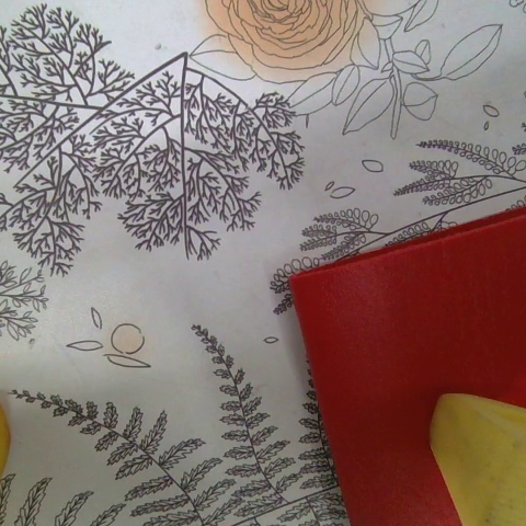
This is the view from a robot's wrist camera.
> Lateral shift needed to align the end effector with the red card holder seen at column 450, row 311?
right 5 cm
